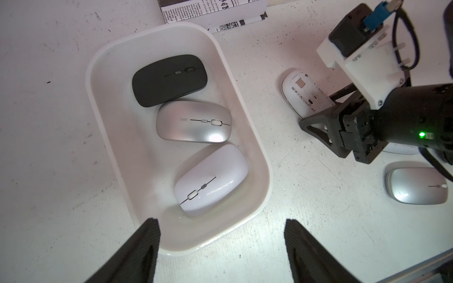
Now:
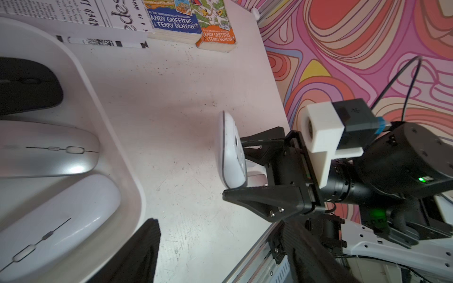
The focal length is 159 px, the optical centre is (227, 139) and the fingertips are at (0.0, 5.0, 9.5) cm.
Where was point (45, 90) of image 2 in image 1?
[197, 75]
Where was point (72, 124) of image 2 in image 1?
[213, 102]
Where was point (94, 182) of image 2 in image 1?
[228, 151]
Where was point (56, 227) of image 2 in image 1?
[208, 181]
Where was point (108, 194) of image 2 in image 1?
[239, 162]
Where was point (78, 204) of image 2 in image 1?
[219, 167]
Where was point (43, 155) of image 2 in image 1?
[198, 126]
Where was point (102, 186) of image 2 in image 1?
[234, 155]
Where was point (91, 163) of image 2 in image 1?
[226, 134]
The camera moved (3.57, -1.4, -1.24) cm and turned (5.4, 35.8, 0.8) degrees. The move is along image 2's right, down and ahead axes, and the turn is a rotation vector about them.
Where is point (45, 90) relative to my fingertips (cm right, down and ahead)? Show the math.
In image 1: (197, 75)
Lens distortion: small, but non-square pixels can throw off triangulation
Depth ≈ 18.7 cm
Right of the camera ≈ -21.5 cm
Down from the camera ≈ -5.4 cm
From the fingertips = (right, down, depth) - fingertips = (-21.5, -5.4, 18.7) - (0.0, 5.0, 9.5) = (-21.5, -10.4, 9.2) cm
Between the fingers? no
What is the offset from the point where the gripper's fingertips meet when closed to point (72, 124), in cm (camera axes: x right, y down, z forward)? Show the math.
In image 1: (213, 102)
Lens distortion: small, but non-square pixels can throw off triangulation
Depth ≈ 21.0 cm
Right of the camera ≈ -20.6 cm
Down from the camera ≈ -1.8 cm
From the fingertips = (right, down, depth) - fingertips = (-20.6, -1.8, 21.0) - (0.0, 5.0, 9.5) = (-20.6, -6.8, 11.5) cm
Between the fingers? no
